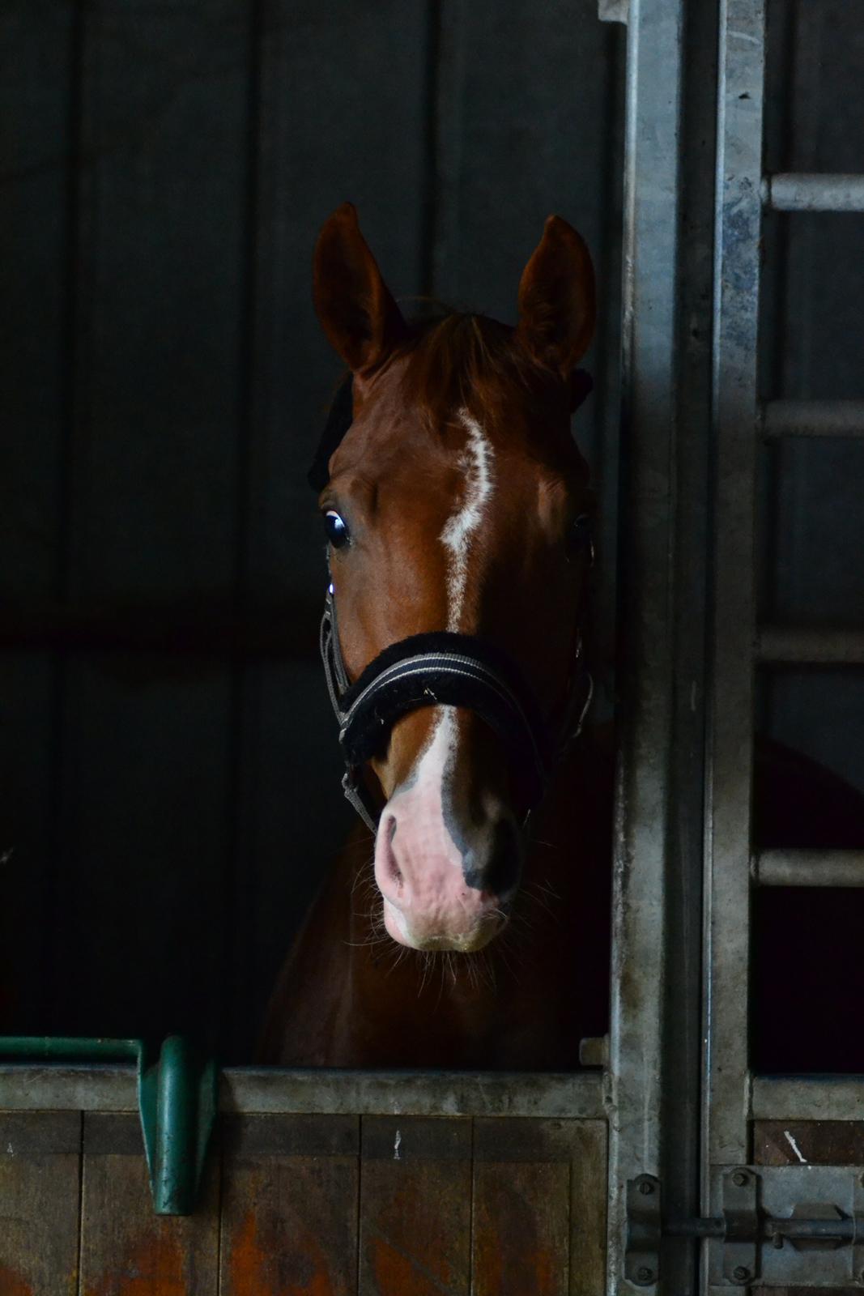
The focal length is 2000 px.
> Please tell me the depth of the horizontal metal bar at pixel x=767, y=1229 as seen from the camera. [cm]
Approximately 182.5cm.
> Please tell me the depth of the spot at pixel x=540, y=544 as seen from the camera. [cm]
Approximately 188.3cm.
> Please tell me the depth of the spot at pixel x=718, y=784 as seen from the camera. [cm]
Approximately 187.2cm.
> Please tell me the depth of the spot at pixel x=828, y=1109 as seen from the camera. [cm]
Approximately 184.4cm.
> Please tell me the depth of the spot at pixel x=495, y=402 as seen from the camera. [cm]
Approximately 193.4cm.
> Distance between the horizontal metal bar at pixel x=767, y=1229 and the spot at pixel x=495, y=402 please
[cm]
approx 81.1cm
